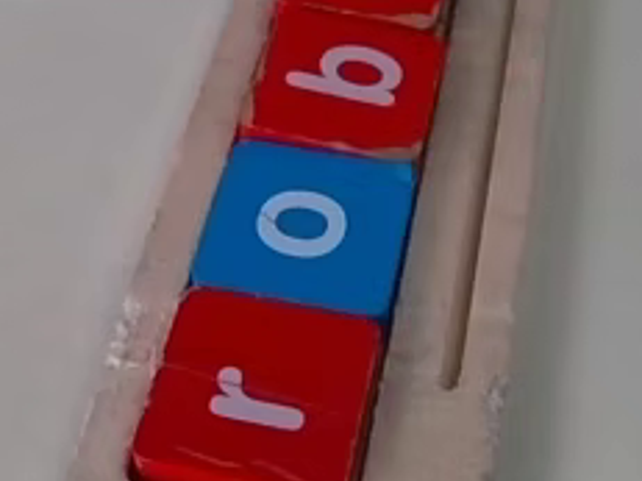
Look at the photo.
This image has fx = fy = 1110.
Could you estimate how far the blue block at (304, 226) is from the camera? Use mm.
174 millimeters
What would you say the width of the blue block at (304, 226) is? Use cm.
3.1 centimeters
